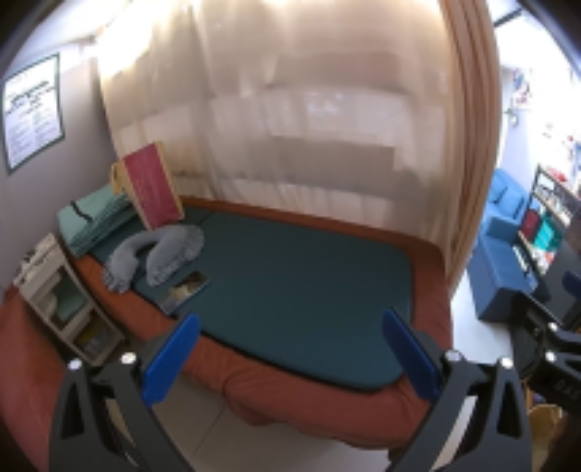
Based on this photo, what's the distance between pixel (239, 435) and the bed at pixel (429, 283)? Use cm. 101.1 cm
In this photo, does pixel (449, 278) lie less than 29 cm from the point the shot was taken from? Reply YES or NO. NO
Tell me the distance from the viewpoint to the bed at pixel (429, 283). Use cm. 56.6 cm
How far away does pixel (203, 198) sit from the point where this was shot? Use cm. 107.2 cm
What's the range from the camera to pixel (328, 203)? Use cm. 82.1 cm
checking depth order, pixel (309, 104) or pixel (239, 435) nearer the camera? Pixel (309, 104)
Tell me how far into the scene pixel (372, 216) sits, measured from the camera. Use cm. 78.1 cm
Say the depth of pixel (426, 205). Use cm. 65.9 cm
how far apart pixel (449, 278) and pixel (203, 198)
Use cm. 114.7 cm
